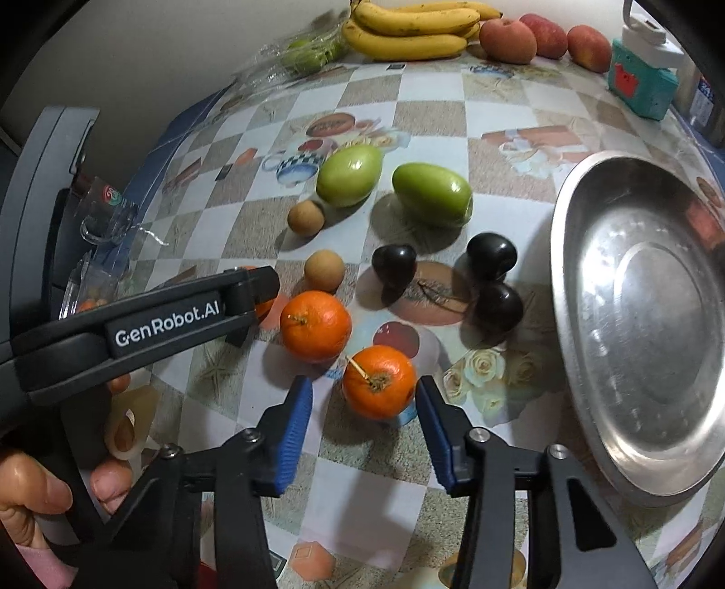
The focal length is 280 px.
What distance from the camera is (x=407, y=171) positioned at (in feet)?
0.496

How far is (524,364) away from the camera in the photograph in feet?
0.428

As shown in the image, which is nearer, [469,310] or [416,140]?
[469,310]

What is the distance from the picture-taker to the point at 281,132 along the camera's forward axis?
0.256m

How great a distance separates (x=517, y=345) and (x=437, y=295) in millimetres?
55

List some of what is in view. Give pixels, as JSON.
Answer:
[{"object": "wide steel basin", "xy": [643, 475]}]

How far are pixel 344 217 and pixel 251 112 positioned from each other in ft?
0.916

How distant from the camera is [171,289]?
0.226ft

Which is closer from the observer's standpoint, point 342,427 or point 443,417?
point 443,417

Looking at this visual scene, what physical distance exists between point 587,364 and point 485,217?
0.111m

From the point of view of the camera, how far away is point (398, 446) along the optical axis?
0.456 ft

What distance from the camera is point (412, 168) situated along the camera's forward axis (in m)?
0.150

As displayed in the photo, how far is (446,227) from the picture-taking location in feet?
0.547

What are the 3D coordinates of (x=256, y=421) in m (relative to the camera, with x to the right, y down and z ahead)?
(-0.070, 0.074, 0.168)

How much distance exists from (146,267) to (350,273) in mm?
285

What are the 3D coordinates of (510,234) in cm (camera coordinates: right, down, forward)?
(9.4, -4.8, 15.2)

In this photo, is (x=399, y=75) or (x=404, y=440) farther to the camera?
(x=399, y=75)

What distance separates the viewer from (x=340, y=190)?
6.61 inches
